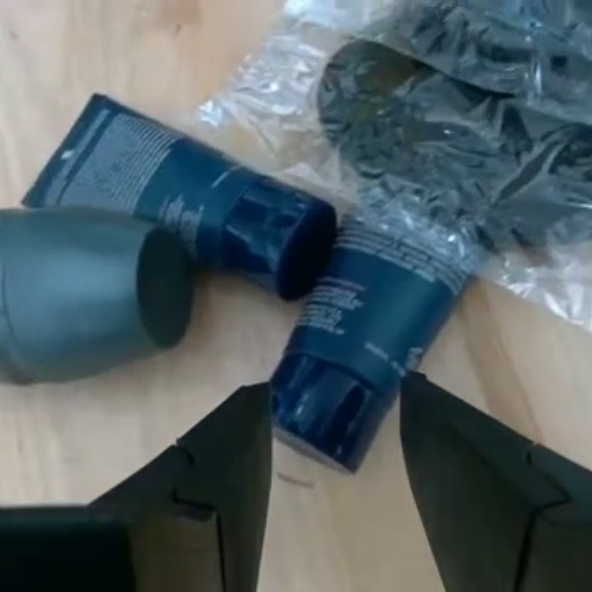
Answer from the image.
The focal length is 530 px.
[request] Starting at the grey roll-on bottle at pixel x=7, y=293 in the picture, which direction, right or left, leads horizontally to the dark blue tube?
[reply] Right.
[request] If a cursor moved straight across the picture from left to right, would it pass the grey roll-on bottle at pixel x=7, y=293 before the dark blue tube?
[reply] Yes.
